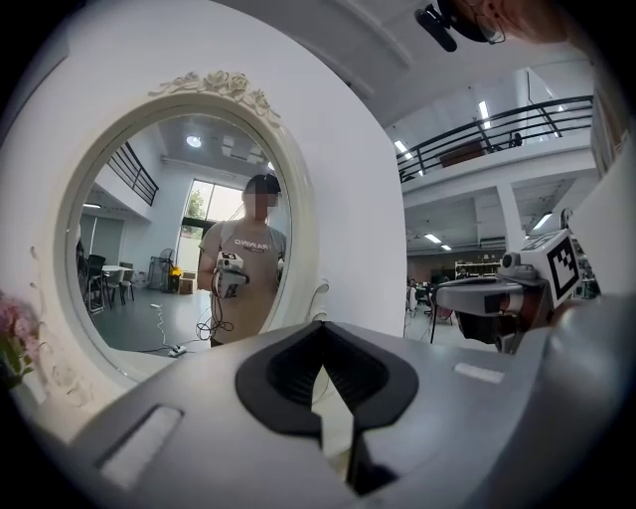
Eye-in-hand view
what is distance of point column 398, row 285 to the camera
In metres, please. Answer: 0.646
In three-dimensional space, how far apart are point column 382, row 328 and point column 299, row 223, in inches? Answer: 21.0
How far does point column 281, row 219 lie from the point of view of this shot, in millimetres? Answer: 282
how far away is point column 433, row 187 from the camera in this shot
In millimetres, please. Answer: 2098
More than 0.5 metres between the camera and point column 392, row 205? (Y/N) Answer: Y
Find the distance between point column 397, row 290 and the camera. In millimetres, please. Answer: 638
